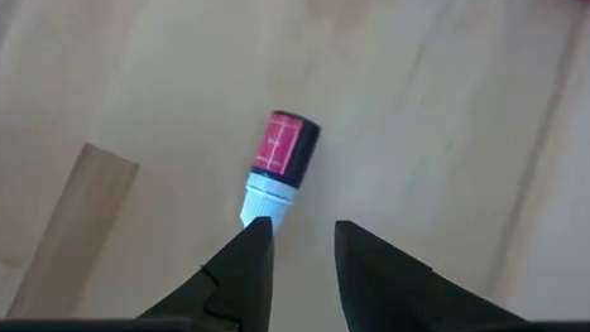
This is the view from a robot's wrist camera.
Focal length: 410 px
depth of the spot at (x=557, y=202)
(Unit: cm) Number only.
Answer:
16.8
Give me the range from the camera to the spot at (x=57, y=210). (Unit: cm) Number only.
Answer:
14.2
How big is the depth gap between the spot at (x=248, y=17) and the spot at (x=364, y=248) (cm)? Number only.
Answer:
6.7
